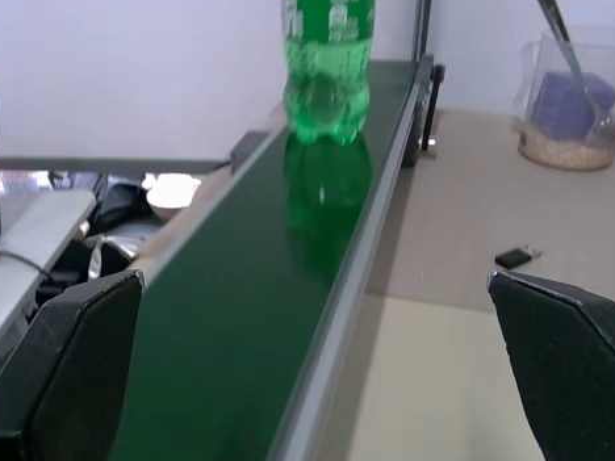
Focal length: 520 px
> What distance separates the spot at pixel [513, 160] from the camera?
Estimated at 52.5 cm.
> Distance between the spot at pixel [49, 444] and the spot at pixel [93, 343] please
Best guess: 1.7 cm.
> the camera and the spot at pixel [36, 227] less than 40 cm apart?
No
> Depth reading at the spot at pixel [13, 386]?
Close to 6.0 cm.
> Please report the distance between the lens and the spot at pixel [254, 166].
Maybe 32.9 cm.
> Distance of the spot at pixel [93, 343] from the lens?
About 7.4 cm.
